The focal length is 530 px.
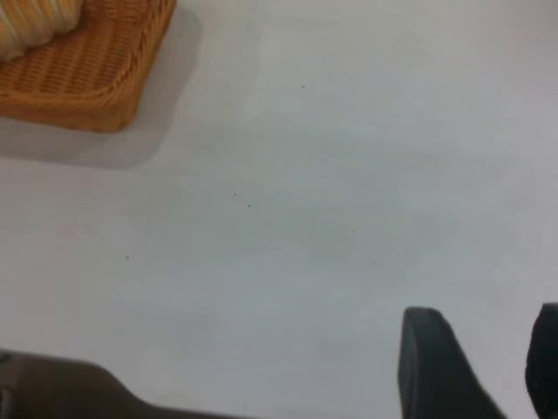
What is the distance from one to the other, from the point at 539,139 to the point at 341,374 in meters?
0.290

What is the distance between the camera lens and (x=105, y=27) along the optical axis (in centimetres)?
52.3

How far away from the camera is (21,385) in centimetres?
39.1

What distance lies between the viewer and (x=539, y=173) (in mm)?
484

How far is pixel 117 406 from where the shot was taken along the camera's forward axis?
0.385 metres

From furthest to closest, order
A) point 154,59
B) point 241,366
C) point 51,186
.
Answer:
point 154,59 → point 51,186 → point 241,366

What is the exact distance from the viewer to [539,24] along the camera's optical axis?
56.1cm

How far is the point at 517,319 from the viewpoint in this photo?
16.77 inches

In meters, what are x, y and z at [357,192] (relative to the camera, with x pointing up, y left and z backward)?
(0.019, -0.073, -0.469)

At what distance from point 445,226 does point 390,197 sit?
53mm

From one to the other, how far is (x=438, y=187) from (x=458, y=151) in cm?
4.4

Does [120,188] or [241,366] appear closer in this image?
[241,366]

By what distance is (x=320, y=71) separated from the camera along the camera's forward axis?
1.723 ft

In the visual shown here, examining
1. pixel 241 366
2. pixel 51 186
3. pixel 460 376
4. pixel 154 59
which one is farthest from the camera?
pixel 154 59

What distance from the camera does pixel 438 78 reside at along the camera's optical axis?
0.525 m

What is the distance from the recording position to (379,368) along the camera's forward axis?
40.6cm

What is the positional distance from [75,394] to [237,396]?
0.117 metres

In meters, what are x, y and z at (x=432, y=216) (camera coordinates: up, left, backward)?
(-0.003, -0.137, -0.461)

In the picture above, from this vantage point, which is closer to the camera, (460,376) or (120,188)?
(460,376)

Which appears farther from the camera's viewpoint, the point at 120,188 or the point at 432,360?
the point at 120,188

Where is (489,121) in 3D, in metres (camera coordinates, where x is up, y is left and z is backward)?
(0.087, -0.204, -0.506)

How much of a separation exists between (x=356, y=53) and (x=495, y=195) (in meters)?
0.195

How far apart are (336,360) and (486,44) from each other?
0.361 m
